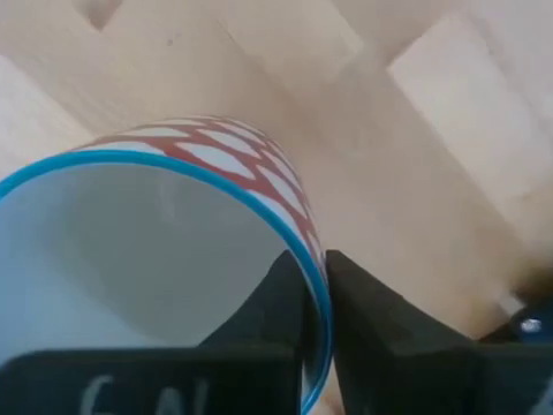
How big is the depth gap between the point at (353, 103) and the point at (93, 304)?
Roughly 0.083 m farther from the camera.

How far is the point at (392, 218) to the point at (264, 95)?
Best guess: 0.108 m.

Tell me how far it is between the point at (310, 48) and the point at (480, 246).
Best guess: 0.163 m.

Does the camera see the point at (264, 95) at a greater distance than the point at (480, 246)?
Nope.

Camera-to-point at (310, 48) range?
About 0.188 m from the camera.

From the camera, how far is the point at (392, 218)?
About 0.228 m.

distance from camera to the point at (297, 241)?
The point at (297, 241) sits about 0.074 m away.

